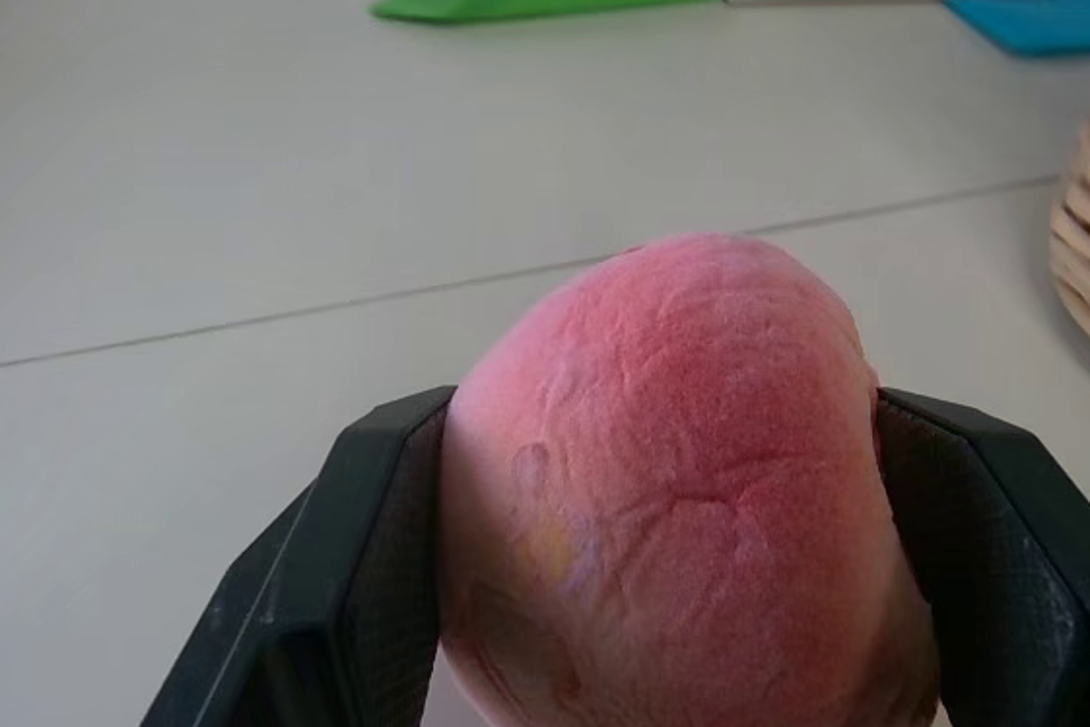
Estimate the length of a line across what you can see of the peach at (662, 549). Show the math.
Actual span ≈ 4.7 cm
Endpoints: (441, 599), (887, 499)
Apparent span = √((887 - 441)² + (599 - 499)²) = 457 px
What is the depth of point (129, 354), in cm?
17.5
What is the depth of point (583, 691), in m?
0.072
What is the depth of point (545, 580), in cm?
7.2
